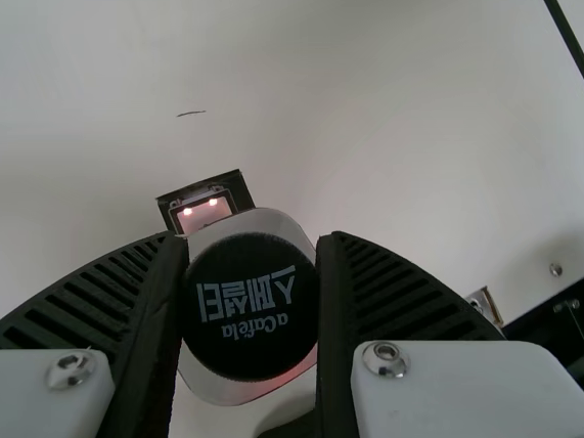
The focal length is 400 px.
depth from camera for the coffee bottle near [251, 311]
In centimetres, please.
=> The coffee bottle near [251, 311] sits about 10.7 cm away.
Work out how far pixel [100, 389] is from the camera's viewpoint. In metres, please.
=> Somewhere near 0.065 m.
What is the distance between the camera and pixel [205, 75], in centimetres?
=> 32.4 cm.
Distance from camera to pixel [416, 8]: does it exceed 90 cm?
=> No.
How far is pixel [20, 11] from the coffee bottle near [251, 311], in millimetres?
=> My estimate is 331 mm.
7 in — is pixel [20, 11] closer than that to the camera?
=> No.
